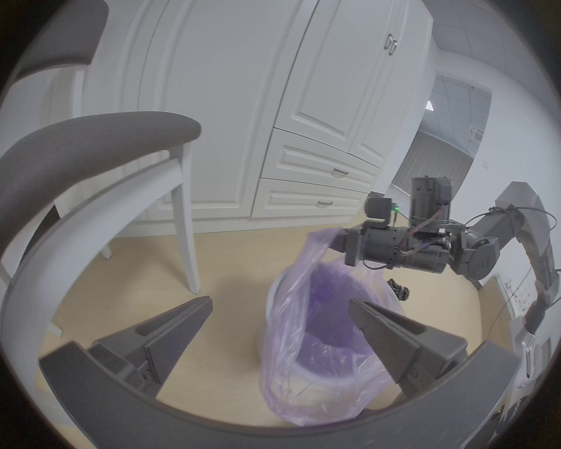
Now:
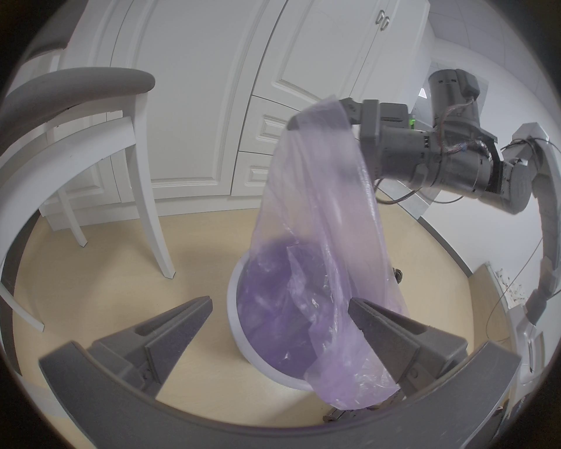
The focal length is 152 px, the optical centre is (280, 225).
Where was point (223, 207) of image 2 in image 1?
[243, 227]
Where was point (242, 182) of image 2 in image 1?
[262, 205]
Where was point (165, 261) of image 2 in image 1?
[195, 278]
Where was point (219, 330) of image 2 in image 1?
[242, 342]
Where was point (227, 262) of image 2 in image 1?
[248, 280]
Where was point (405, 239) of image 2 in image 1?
hidden
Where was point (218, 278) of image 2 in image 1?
[241, 294]
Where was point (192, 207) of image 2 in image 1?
[214, 227]
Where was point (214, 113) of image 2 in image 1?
[240, 143]
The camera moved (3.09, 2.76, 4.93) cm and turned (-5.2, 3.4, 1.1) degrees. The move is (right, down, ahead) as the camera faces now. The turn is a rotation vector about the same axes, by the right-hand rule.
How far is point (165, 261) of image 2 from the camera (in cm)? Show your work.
In image 1: (195, 278)
Lens distortion: too large to triangulate
Estimated depth ~ 30.2 cm
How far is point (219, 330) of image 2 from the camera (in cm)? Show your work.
In image 1: (242, 342)
Lens distortion: too large to triangulate
Estimated depth ~ 30.1 cm
